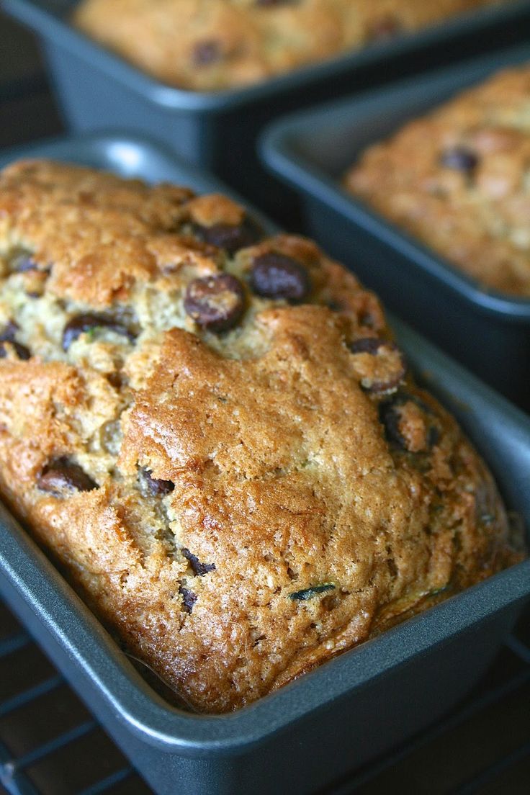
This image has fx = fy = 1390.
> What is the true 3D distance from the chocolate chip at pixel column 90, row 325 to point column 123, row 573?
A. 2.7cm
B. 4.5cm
B. 4.5cm
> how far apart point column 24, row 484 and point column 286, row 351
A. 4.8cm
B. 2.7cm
A. 4.8cm
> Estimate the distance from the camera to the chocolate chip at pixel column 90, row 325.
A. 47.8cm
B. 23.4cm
B. 23.4cm
